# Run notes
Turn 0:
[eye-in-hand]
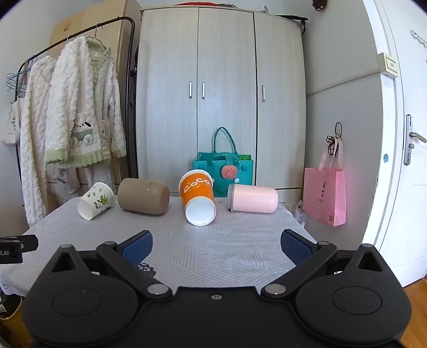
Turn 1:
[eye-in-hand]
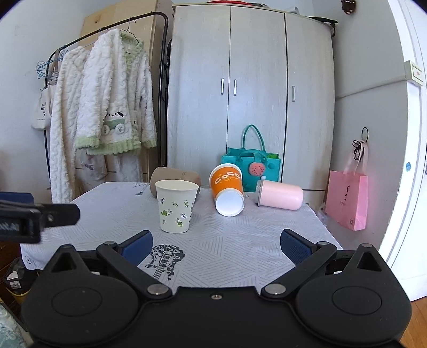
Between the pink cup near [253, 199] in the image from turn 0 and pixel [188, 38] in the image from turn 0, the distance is 106.8cm.
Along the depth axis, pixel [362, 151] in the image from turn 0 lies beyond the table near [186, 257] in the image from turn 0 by 40.7cm.
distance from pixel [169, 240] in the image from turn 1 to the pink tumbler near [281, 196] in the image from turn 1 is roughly 27.6cm
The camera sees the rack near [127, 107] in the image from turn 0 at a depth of 104.9cm.
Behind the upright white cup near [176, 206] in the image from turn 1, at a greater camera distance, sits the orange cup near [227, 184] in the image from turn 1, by 10.6cm.
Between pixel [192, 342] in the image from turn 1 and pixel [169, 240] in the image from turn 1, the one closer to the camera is pixel [192, 342] in the image from turn 1.
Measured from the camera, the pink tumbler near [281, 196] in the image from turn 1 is 45.0cm away.
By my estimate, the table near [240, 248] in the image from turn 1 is 30.2cm from the camera.
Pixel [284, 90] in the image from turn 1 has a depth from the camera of 105.8cm.
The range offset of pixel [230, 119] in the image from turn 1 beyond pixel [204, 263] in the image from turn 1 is 85.1cm.
